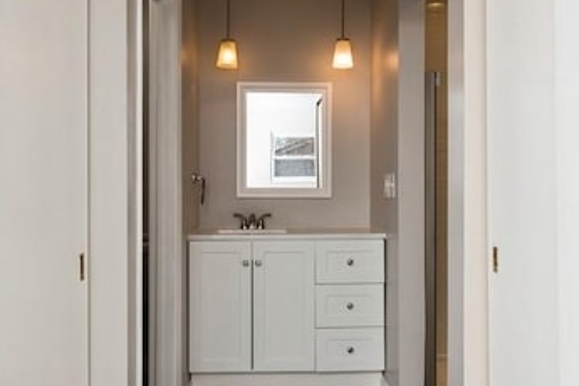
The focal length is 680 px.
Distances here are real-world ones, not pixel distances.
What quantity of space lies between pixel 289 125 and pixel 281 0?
2.72 ft

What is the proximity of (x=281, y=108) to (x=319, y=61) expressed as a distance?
15.9 inches

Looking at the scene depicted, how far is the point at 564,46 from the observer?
167 cm

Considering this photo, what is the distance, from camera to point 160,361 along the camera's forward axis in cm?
338

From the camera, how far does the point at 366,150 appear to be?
15.0 ft

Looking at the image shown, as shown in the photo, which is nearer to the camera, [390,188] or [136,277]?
[136,277]

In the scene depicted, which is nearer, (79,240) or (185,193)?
(79,240)

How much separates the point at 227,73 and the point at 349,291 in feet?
5.42

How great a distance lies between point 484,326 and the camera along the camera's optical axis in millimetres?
2313

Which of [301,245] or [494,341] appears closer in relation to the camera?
[494,341]

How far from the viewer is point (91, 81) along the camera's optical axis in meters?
2.26

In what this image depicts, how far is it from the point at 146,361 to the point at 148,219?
28.8 inches

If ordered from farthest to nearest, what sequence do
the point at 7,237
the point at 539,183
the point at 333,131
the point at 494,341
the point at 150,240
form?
the point at 333,131 > the point at 150,240 > the point at 494,341 > the point at 539,183 > the point at 7,237

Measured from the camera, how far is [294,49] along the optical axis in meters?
4.55

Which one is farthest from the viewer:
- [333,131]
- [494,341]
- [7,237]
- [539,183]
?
[333,131]

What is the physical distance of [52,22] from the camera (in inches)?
74.8

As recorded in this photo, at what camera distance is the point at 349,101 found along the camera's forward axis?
4547mm

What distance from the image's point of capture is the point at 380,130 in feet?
13.4

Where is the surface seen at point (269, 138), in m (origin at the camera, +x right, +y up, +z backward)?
(-0.13, 0.36, -4.54)

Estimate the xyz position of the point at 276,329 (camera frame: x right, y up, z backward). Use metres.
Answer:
(-0.08, -0.80, -3.96)

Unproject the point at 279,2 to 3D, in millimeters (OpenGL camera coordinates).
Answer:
(-67, 1267, -4551)

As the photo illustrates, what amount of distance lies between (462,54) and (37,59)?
1.39 meters

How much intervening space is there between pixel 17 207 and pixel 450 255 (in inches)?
60.4
